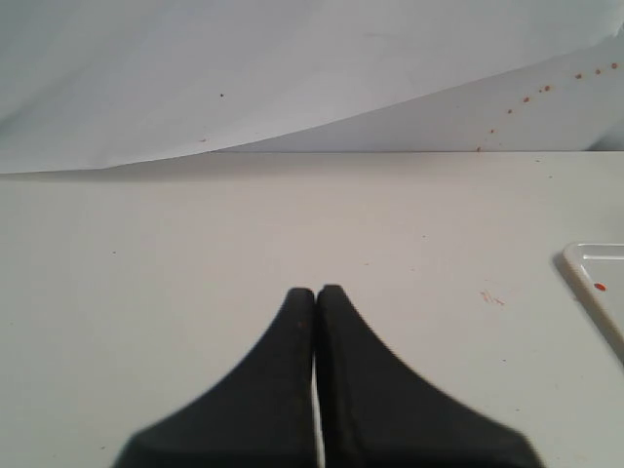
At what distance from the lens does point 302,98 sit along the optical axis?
0.592m

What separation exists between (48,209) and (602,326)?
0.566 m

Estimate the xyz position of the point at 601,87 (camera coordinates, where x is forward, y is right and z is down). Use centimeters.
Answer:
(66.3, 39.8, -17.1)

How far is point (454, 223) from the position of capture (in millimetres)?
534

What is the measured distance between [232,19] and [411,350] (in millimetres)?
400

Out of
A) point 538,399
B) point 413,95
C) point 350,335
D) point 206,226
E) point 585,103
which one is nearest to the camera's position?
point 350,335

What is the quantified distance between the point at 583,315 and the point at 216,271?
322 mm

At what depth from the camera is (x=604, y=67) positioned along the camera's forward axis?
645 millimetres

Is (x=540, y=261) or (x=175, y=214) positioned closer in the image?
(x=540, y=261)

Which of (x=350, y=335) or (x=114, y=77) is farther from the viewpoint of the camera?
(x=114, y=77)

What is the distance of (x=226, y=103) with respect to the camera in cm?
58.7

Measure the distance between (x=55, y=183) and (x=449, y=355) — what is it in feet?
1.669

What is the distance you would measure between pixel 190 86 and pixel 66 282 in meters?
0.263

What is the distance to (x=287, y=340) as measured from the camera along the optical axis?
9.7cm

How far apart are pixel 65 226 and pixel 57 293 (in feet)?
0.386

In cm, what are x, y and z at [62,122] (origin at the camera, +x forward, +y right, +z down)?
(58.7, -30.0, -10.9)

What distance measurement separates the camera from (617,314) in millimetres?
405

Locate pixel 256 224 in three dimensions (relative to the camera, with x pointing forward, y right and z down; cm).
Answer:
(52.7, -5.9, 1.4)

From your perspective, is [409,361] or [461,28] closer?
[409,361]

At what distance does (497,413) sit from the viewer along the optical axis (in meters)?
0.324

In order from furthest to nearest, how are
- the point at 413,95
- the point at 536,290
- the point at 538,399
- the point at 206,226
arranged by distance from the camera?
the point at 413,95 → the point at 206,226 → the point at 536,290 → the point at 538,399

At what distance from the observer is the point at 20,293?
426 mm

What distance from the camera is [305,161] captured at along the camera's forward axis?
676 mm
